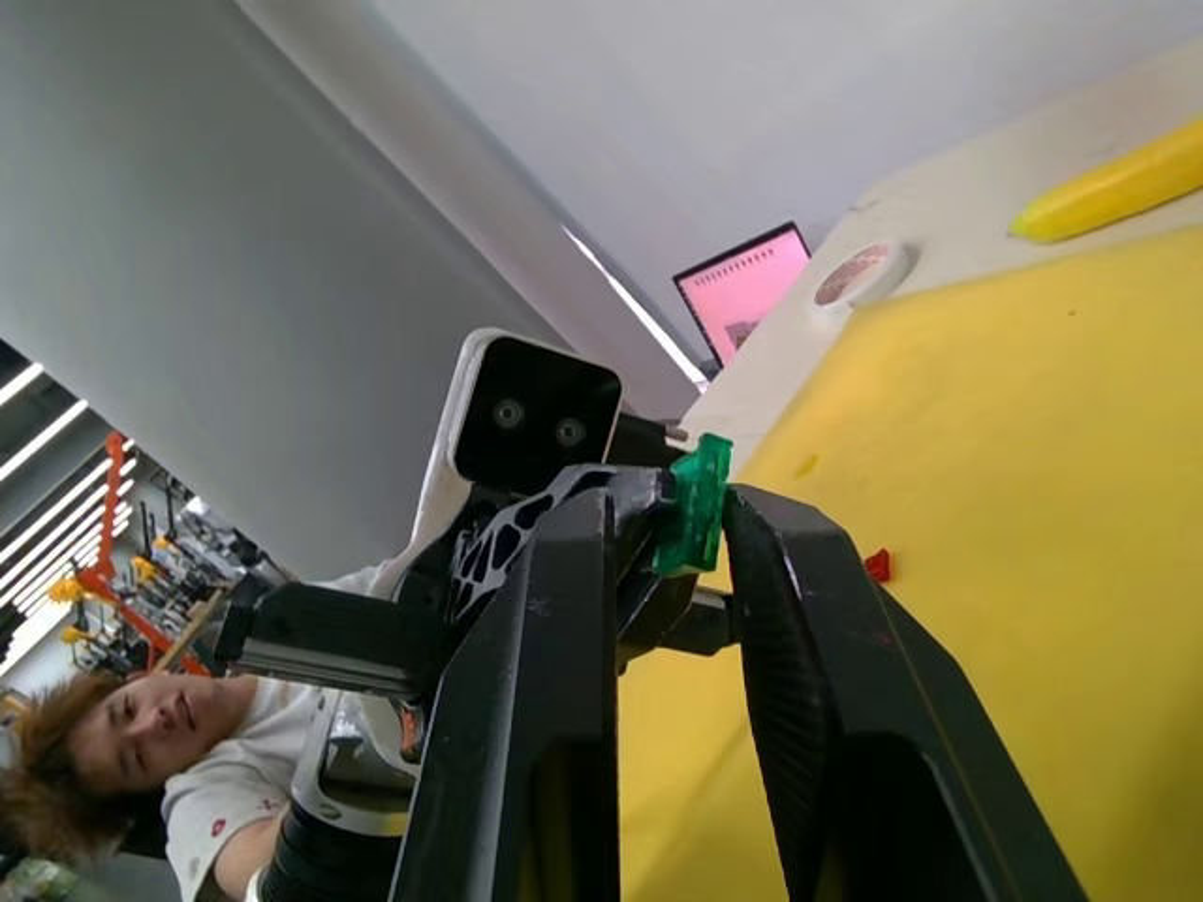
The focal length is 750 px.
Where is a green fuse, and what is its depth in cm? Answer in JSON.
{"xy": [687, 549], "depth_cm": 10.2}
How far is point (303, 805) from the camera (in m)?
0.26
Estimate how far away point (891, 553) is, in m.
0.36
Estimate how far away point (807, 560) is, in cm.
7.5
